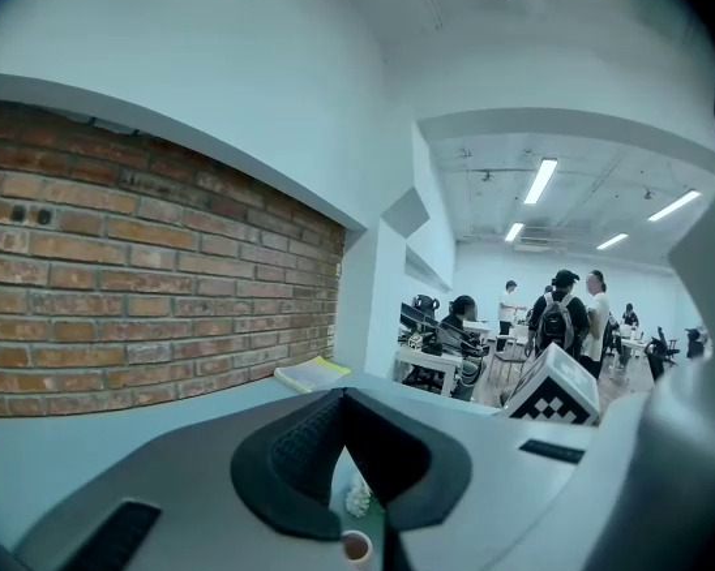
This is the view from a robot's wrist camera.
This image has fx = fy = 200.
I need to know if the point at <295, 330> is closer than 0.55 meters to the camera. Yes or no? no
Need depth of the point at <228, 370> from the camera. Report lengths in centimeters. 51.3 centimeters
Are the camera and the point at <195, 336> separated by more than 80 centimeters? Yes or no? no
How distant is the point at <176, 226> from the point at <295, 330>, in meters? 0.552 meters
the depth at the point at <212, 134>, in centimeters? 30.8 centimeters
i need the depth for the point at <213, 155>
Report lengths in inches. 14.8 inches
